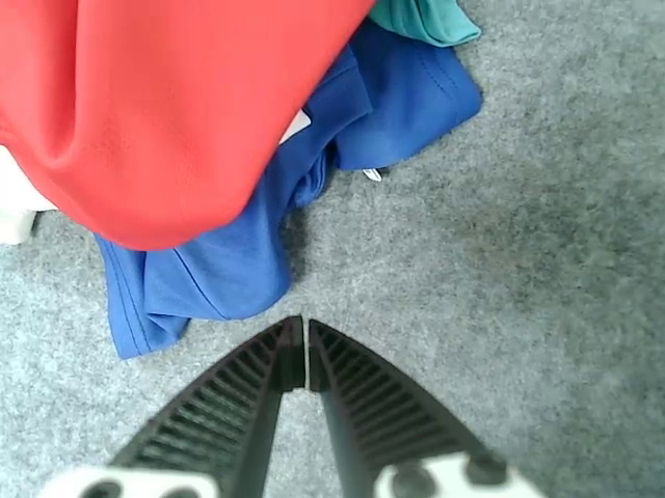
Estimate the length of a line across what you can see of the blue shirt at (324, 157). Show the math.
Real size ≈ 21.8 cm
Opposite edges: (110, 330), (453, 55)
Size in pixels = sqrt((453 - 110)^2 + (330 - 55)^2) = 440 px
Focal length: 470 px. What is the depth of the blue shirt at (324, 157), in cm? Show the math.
Distance = focal length * real size / size in pixels = 470 * 21.8 / 440 = 23.3 cm
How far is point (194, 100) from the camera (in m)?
0.120
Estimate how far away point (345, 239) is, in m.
0.235
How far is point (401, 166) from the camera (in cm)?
23.1
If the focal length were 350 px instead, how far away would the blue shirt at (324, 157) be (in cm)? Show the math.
Distance = focal length * real size / size in pixels = 350 * 21.8 / 440 = 17.3 cm
